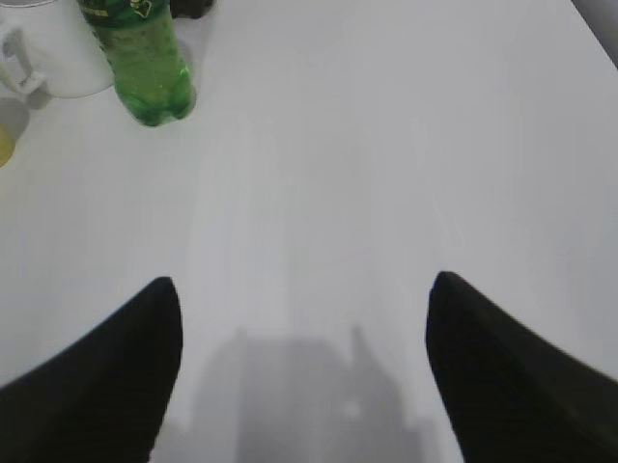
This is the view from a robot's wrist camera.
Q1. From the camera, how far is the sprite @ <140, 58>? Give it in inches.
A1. 12.8 in

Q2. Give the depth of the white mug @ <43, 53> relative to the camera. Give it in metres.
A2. 0.357 m

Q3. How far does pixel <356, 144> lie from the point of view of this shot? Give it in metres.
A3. 0.376 m

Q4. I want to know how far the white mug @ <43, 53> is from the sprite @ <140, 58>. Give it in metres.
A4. 0.090 m

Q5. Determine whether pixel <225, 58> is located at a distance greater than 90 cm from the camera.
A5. No

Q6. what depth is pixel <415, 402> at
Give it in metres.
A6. 0.265 m

